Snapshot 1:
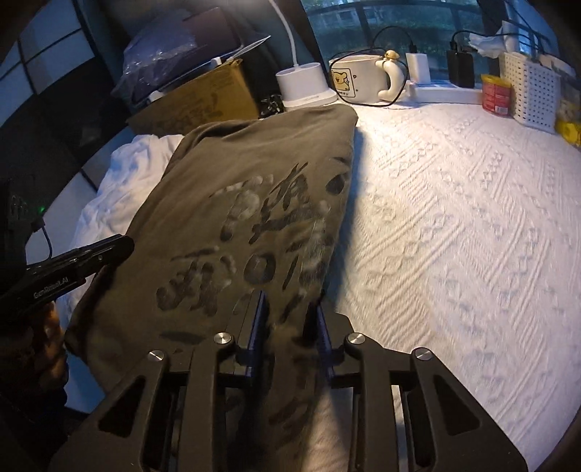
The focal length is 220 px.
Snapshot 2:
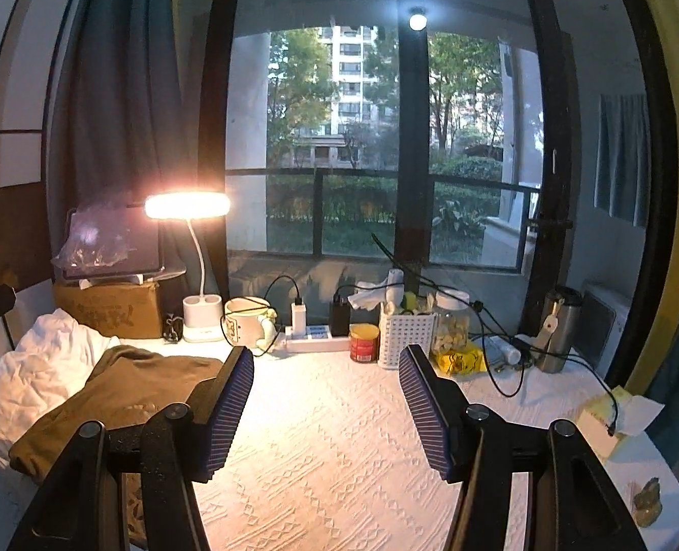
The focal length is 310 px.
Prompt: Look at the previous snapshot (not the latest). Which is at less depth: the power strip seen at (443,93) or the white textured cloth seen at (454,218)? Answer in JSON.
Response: {"value": "white textured cloth"}

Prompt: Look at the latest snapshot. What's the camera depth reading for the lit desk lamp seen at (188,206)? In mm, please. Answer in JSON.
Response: {"value_mm": 492}

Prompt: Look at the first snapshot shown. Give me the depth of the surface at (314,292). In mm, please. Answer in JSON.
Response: {"value_mm": 106}

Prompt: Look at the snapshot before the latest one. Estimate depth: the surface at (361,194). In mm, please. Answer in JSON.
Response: {"value_mm": 175}

